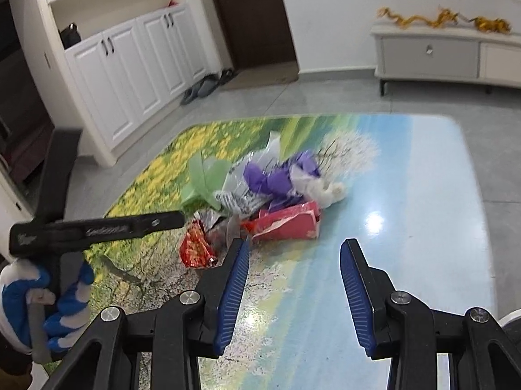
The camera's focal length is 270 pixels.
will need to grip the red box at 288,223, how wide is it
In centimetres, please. 3.3 centimetres
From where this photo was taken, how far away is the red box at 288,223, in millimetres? 279 millimetres
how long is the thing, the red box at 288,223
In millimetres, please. 81 millimetres
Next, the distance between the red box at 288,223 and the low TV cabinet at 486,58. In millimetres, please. 1590 millimetres
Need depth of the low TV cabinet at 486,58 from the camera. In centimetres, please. 115.1 centimetres
